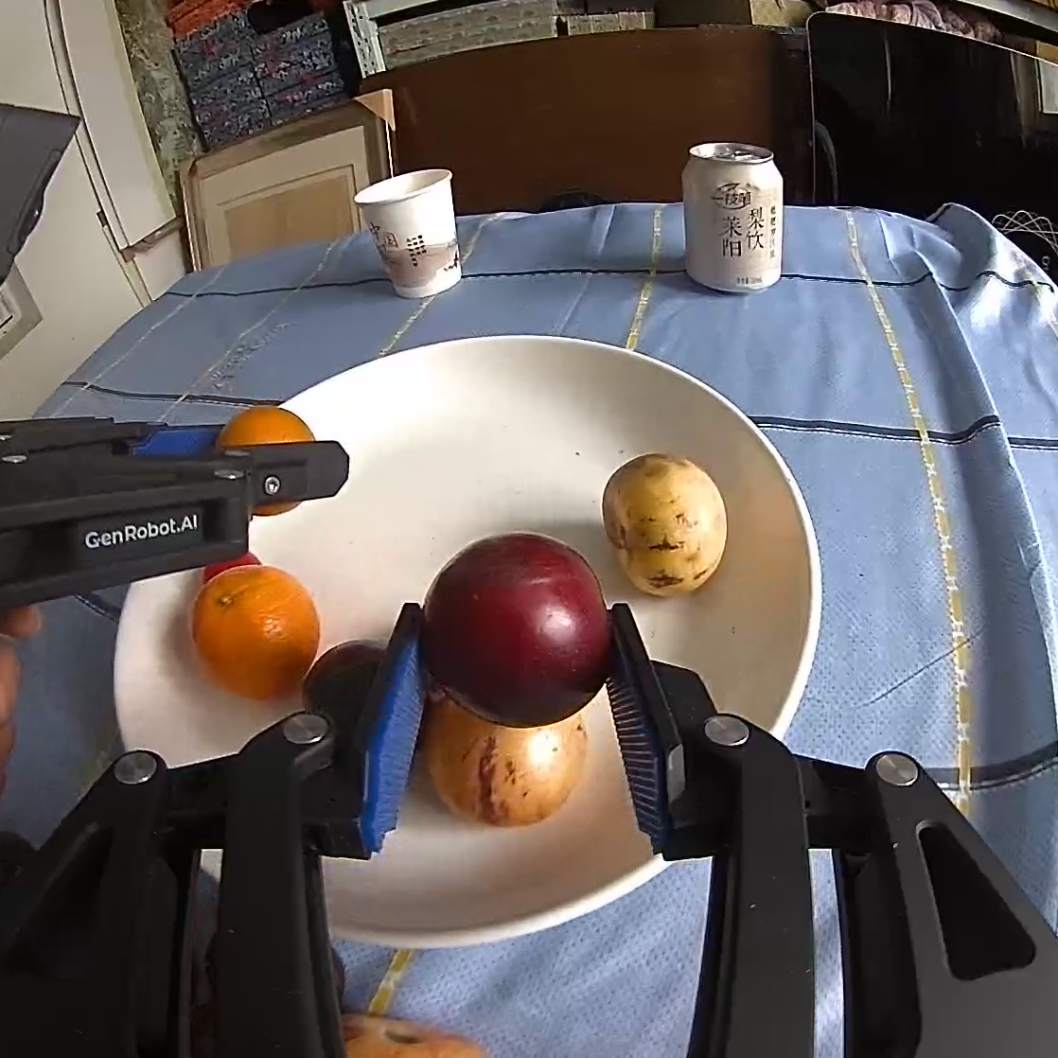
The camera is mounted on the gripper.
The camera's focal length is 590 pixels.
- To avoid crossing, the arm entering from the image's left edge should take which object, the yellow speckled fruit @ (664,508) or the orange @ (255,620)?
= the orange
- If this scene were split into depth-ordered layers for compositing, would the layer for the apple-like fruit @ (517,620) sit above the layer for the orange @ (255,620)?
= yes
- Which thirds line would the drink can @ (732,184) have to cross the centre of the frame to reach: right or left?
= left
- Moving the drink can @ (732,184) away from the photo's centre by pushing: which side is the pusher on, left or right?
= left
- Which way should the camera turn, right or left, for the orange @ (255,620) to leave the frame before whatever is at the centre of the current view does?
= right
